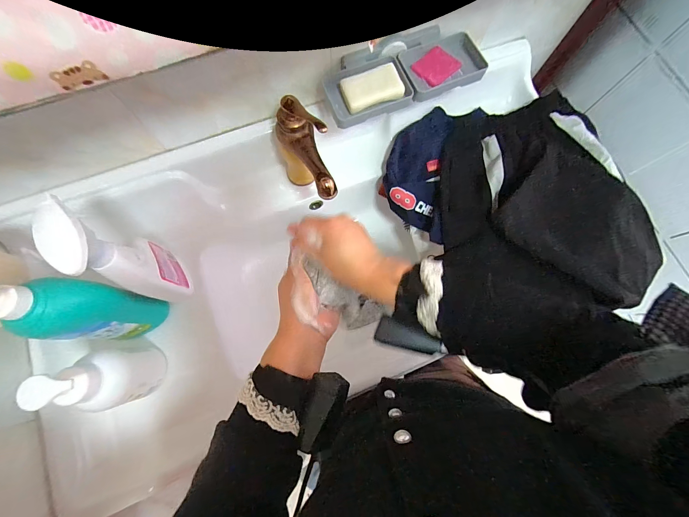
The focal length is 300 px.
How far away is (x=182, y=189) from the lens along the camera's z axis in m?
0.539

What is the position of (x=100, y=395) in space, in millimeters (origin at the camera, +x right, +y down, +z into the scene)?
(-318, 179, 389)

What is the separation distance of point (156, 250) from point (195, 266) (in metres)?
0.099

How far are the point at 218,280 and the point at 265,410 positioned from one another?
362mm

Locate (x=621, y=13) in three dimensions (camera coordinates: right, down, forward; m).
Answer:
(0.532, -0.471, 0.573)

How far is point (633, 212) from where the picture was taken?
543 millimetres

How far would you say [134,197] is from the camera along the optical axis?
52.3 centimetres

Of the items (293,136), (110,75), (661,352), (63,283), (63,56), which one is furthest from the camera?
(293,136)

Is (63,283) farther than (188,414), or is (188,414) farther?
(188,414)

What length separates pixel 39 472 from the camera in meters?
0.427

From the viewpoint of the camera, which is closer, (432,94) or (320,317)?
(320,317)

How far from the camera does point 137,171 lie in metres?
0.510

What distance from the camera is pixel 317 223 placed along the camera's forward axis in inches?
13.61

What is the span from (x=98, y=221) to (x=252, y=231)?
0.255 meters

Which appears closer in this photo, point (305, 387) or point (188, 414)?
point (305, 387)

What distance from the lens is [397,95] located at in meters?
0.476

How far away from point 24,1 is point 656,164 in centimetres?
99.8

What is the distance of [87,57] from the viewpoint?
223mm

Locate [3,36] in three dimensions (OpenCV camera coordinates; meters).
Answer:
(-0.229, -0.149, 0.200)

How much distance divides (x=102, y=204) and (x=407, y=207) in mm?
551

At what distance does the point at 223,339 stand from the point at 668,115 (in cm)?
96.7

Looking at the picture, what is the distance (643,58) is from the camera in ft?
1.898

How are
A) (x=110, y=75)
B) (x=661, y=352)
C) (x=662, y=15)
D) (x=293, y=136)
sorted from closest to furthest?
(x=661, y=352) < (x=110, y=75) < (x=293, y=136) < (x=662, y=15)
